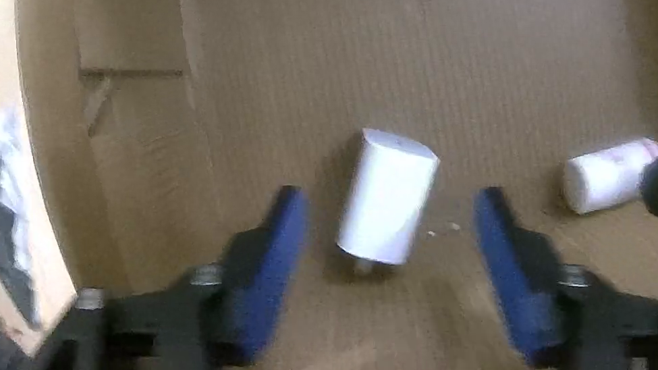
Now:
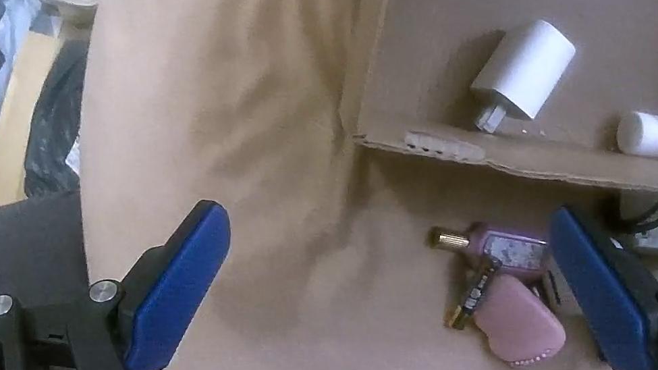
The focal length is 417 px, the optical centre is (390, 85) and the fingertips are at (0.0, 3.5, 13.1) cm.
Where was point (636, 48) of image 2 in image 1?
[563, 69]
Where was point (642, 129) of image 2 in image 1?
[588, 181]
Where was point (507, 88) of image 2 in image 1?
[353, 242]
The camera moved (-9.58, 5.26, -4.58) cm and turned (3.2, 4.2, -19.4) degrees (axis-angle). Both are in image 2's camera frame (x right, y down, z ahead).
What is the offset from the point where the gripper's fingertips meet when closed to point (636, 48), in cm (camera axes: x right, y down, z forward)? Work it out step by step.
In image 1: (563, 69)
Lens distortion: too large to triangulate
Depth by eye: about 23.7 cm
Right of the camera: about 16.0 cm
Down from the camera: about -2.4 cm
From the fingertips = (right, down, depth) - fingertips = (16.0, -2.4, 23.7) - (0.0, 3.5, 13.1) = (16.0, -5.9, 10.6) cm
Between the fingers? no
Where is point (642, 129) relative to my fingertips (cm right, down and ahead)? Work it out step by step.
In image 1: (588, 181)
Lens distortion: too large to triangulate
Depth by eye: about 21.1 cm
Right of the camera: about 14.8 cm
Down from the camera: about 2.6 cm
From the fingertips = (right, down, depth) - fingertips = (14.8, 2.6, 21.1) - (0.0, 3.5, 13.1) = (14.8, -0.9, 8.0) cm
Between the fingers? no
